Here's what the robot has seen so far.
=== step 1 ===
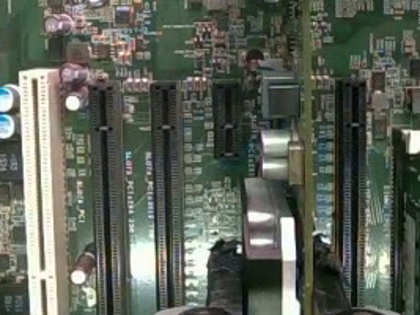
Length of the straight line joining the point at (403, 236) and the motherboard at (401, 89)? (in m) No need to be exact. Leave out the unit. 0.05
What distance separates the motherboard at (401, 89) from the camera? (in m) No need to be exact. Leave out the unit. 0.20
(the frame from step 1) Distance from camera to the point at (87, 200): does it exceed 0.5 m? no
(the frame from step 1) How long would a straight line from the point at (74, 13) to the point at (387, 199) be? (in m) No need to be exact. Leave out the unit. 0.12
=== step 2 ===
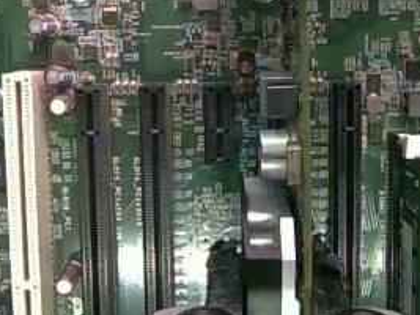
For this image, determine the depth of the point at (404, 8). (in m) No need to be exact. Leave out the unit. 0.19
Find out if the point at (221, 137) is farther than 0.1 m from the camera yes
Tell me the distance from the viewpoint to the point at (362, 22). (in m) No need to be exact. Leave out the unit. 0.20
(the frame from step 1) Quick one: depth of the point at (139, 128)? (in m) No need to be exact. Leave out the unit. 0.21
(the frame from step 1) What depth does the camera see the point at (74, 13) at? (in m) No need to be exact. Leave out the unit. 0.21
